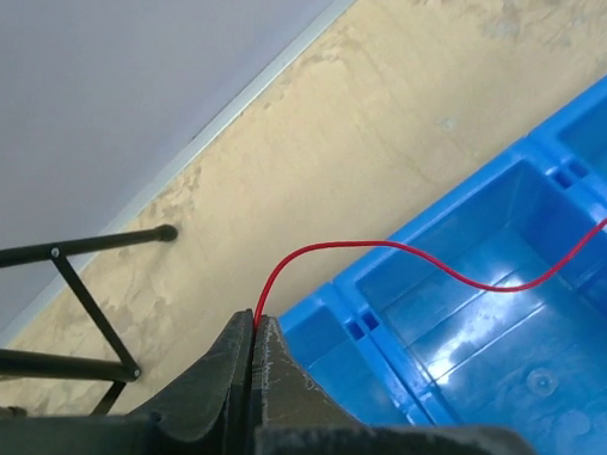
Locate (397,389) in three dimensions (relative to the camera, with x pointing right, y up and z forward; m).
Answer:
(0.054, -0.094, 0.269)

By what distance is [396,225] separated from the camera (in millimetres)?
421

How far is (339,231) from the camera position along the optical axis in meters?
0.434

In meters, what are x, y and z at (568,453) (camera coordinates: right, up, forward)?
(0.185, -0.158, 0.326)

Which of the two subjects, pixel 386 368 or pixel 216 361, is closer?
pixel 216 361

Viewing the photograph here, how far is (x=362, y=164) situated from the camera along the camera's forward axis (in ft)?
1.478

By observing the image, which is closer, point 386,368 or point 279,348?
point 279,348

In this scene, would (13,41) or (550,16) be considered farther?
(550,16)

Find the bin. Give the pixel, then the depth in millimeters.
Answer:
[488, 360], 359 millimeters

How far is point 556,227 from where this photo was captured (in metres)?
0.311

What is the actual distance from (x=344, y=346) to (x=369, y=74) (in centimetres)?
27.3

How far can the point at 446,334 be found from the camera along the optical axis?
0.374m

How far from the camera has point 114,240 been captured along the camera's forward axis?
15.73 inches

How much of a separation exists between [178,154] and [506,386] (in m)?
0.397

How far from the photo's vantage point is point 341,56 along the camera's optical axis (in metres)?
0.500

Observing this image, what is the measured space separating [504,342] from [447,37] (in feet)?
0.970

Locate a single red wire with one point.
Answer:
(435,262)

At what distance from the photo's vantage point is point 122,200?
0.522 m

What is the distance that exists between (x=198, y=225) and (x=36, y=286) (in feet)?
0.700
